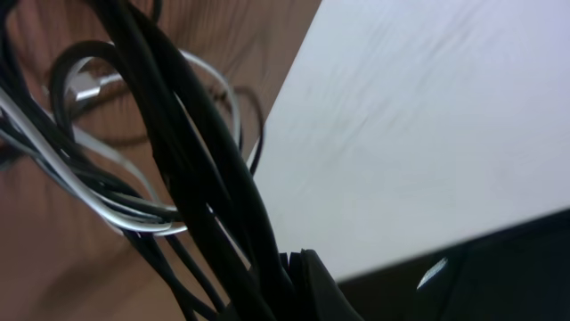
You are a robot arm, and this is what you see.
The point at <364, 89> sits 379 millimetres from the camera.
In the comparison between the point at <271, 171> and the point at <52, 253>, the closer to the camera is the point at <52, 253>.
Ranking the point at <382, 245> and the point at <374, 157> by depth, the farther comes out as the point at <382, 245>.
